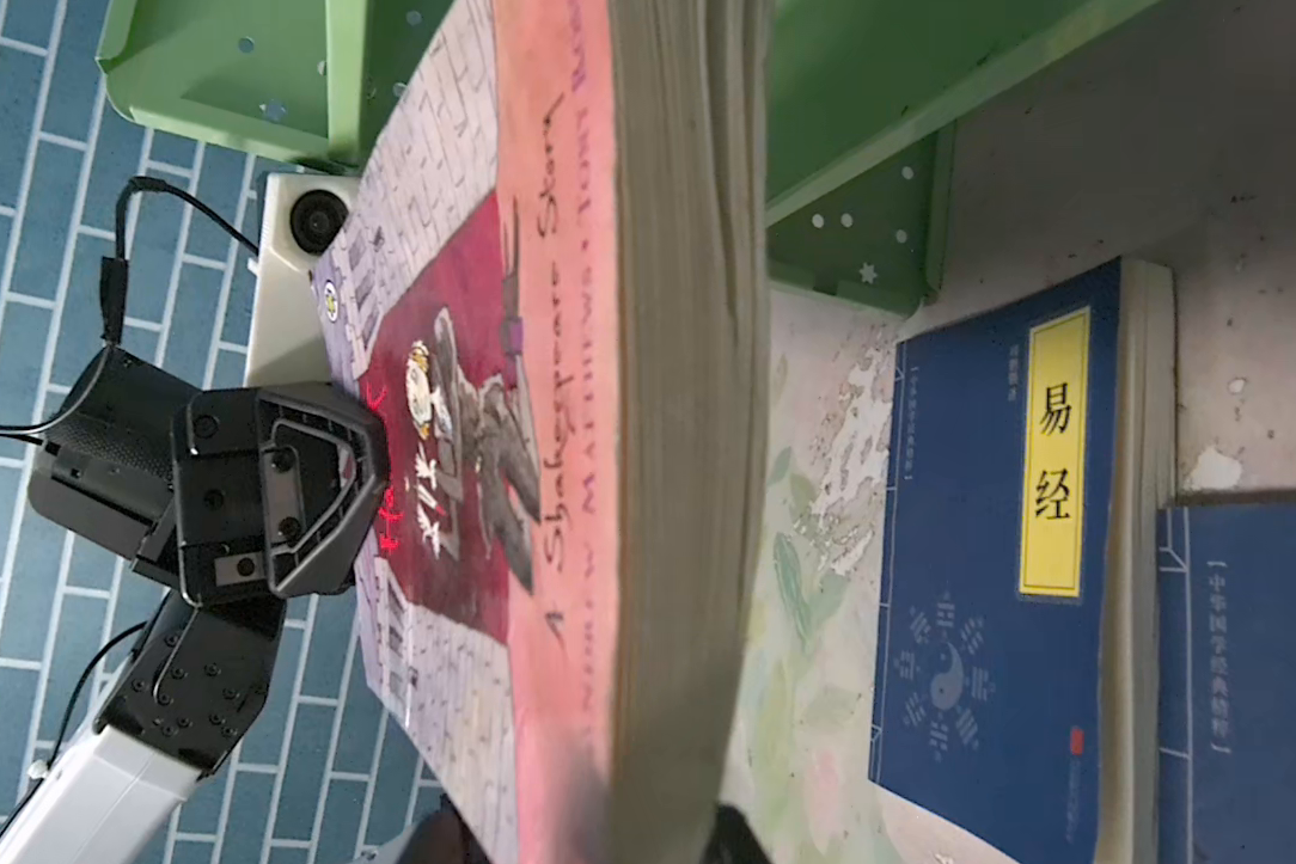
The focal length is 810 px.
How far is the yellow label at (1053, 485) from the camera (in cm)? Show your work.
Real span ≈ 9.1 cm
Endpoints: (1051, 595), (1058, 317)
Span in the image = √((1058 − 1051)² + (595 − 317)²) = 278 px
Distance = focal length × real span ÷ span in the image = 810 × 9.1 ÷ 278 = 26.5 cm
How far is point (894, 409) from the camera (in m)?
0.379
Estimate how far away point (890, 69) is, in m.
0.226
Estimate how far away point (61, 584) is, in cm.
67.4
